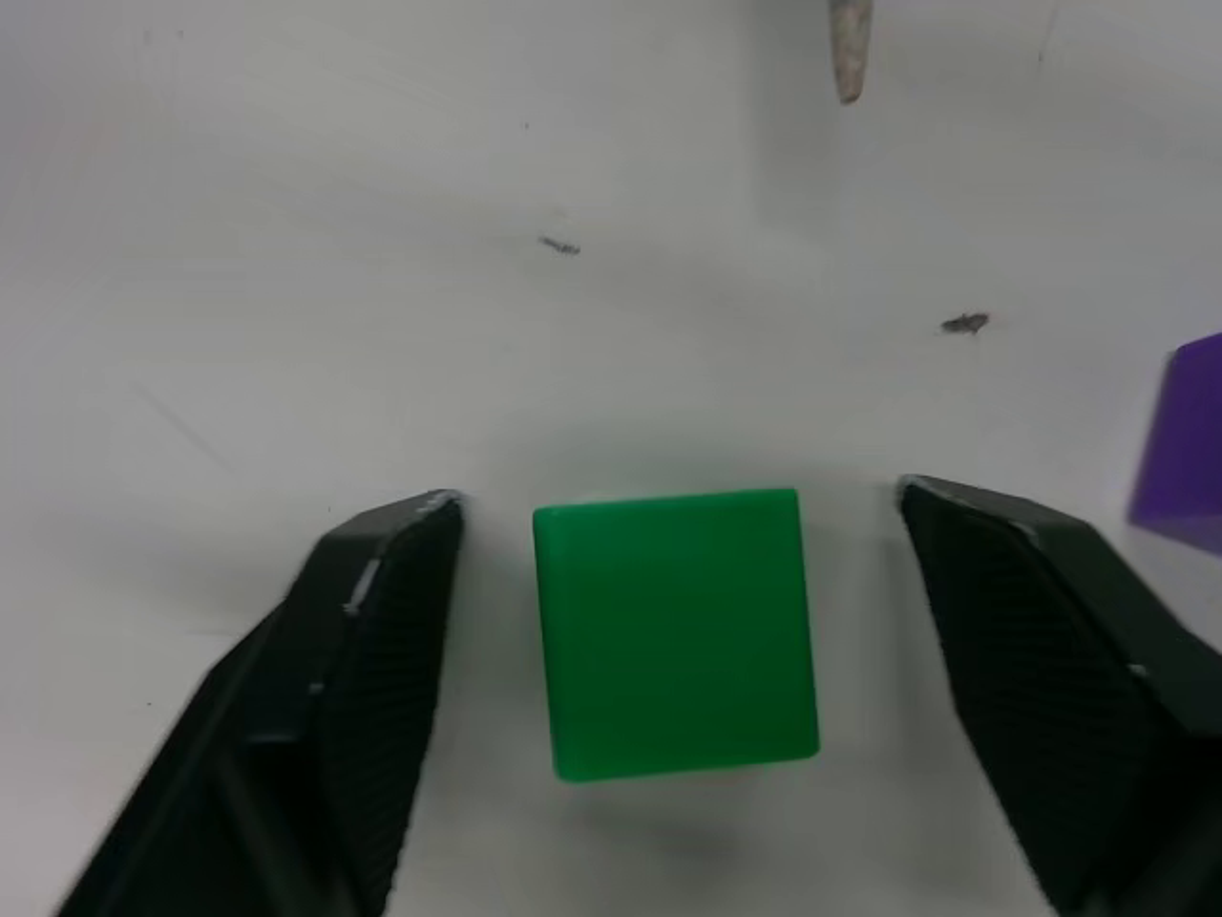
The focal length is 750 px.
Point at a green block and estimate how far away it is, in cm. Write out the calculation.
Position in the image: (673, 597)
Opposite edges: (664, 499), (687, 769)
Size in pixels = sqrt((687 - 664)^2 + (769 - 499)^2) = 271 px
Physical size ≈ 3.0 cm
Distance from the camera = focal length * physical size / size in pixels = 750 * 3.0 / 271 = 8.3 cm
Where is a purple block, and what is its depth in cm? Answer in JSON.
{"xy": [1177, 497], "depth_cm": 10.0}
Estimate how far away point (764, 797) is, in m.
0.095
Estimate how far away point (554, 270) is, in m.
0.107
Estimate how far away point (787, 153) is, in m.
0.111
